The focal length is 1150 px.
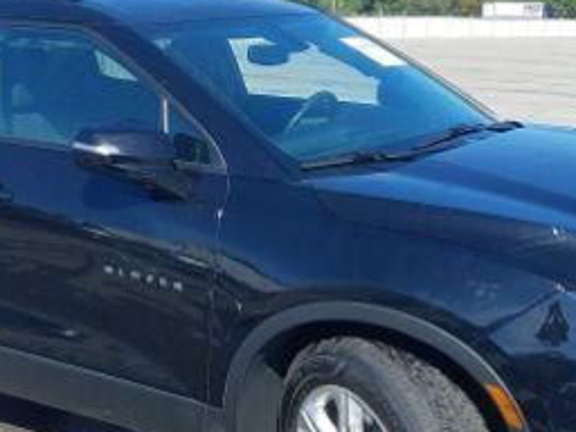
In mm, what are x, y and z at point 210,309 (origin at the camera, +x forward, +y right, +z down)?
(3630, -247, 297)

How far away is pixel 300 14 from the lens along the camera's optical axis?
193 inches

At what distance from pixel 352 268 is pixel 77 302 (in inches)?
43.9

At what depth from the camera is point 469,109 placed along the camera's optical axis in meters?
4.74

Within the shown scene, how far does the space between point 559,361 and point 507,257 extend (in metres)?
0.32

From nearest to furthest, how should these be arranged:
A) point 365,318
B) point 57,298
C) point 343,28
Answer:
1. point 365,318
2. point 57,298
3. point 343,28

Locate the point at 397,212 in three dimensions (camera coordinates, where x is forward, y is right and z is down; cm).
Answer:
(337, 32, -1)

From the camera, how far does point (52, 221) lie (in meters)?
3.97

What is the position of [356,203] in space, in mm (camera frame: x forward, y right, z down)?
(3440, 203, -36)

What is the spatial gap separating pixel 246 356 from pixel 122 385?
58 cm

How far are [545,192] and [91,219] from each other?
1.49 m

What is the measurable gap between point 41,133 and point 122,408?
1037 millimetres

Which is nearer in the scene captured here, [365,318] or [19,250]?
[365,318]

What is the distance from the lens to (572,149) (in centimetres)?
417

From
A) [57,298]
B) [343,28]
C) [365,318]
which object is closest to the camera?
[365,318]

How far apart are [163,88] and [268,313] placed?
35.4 inches

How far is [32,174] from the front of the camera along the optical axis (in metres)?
4.06

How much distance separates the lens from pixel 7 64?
434 centimetres

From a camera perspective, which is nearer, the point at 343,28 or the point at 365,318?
the point at 365,318

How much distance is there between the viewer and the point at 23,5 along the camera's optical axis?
14.2 ft

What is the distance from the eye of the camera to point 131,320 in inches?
151

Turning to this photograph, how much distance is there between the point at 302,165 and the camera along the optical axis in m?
3.68
